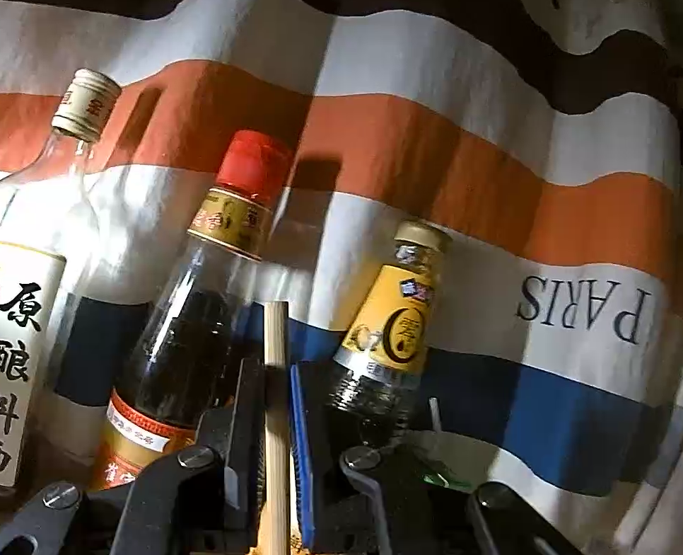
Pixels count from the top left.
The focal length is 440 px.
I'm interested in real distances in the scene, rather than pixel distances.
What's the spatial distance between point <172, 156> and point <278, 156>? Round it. It's about 6 centimetres.
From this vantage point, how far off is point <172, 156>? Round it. About 21 centimetres from the camera.
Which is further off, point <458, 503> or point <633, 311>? The farther one is point <633, 311>.
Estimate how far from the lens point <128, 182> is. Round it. The depth is 21 centimetres.
